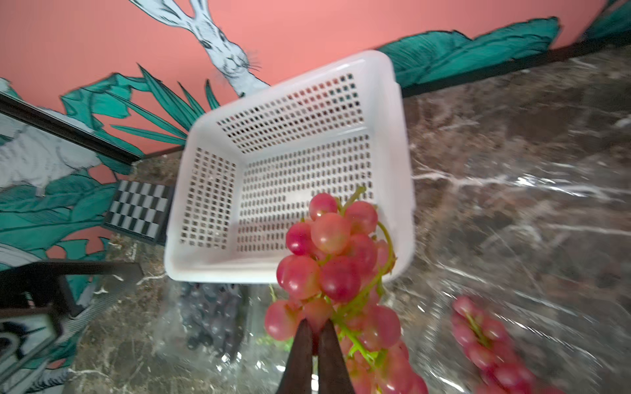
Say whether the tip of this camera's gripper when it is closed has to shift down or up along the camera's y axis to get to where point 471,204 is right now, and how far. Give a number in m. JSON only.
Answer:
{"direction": "up", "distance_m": 0.048}

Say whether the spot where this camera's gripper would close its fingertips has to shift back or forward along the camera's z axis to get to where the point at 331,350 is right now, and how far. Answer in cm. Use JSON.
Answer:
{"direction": "back", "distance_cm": 2.2}

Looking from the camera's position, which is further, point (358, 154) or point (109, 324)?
point (109, 324)

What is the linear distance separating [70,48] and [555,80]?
72.6 cm

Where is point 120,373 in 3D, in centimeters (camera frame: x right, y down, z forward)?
(-39.2, 32.4, 44.9)

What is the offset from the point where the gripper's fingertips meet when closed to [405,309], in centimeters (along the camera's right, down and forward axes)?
(11.8, 7.6, 18.4)

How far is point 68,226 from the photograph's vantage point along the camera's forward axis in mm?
566

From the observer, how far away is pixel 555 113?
0.272 meters

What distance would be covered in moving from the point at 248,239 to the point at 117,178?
554 millimetres

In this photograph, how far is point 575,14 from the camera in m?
0.273

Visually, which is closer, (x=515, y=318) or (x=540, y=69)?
(x=515, y=318)

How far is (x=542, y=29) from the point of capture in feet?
0.954

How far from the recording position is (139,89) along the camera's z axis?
440 mm

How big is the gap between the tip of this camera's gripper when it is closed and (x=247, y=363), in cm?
31.8

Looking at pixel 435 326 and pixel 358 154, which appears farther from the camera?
pixel 358 154

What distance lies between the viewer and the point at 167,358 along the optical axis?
410mm

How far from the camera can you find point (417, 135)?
0.334m

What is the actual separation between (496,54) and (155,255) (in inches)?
28.59

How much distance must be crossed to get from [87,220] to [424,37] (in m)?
0.862

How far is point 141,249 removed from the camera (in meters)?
0.531

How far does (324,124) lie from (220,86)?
22.1cm

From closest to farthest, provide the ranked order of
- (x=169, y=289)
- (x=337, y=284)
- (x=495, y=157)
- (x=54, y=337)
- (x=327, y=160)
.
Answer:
(x=337, y=284) < (x=54, y=337) < (x=495, y=157) < (x=327, y=160) < (x=169, y=289)

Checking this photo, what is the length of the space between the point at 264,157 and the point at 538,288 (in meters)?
0.429

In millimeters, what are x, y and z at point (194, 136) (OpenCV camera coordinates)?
(-207, -108, 389)

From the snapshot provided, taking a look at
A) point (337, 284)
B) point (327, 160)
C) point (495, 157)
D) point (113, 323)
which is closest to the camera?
point (337, 284)

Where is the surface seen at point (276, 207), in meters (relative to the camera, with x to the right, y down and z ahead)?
(-0.063, 0.009, 0.395)

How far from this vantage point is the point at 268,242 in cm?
38.2
